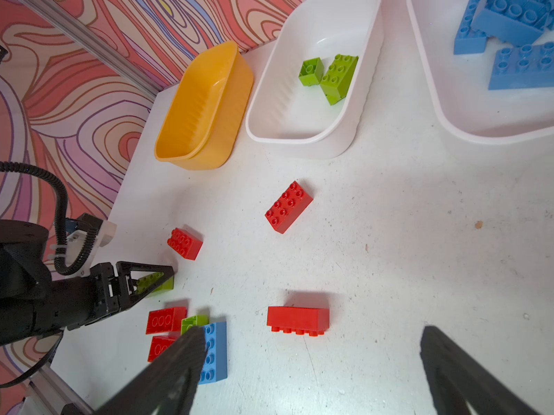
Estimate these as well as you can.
- To get to the red lego at <287, 319> in this view, which way must the blue brick at <541, 65> slide, left or right?
= left
- Depth relative to the camera, the blue brick at <541, 65> vs the lime green lego at <312, 66>: closer or farther?
= closer
- Within the camera frame, is the blue brick at <541, 65> situated up or down from the red lego at <287, 319>?
= up
- The lime green lego at <312, 66> is the goal: which vertical direction on screen gets the blue lego at <215, 366> there?
= up
- The lime green lego at <312, 66> is the target. Which way does the blue brick at <541, 65> have to move in the image to reach it, right or left?
= left
- Toward which side of the frame must the blue brick at <541, 65> be moved to get to the blue lego at <215, 366>? Say left or right.
= left
- Tell me: is the lime green lego at <312, 66> closer to or farther from the camera than the red lego at <287, 319>?
= farther
